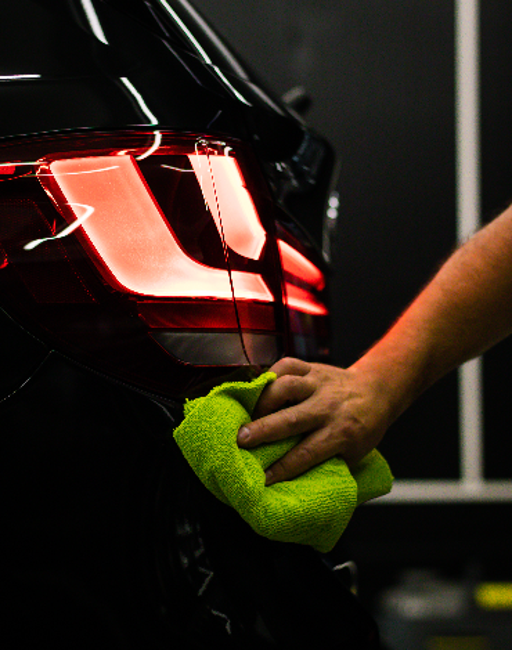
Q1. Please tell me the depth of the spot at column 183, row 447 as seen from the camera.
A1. About 965 millimeters

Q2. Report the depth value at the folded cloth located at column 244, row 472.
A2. About 957 millimeters

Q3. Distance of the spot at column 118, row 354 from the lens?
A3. About 967 millimeters

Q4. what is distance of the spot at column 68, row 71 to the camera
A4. About 1005 millimeters

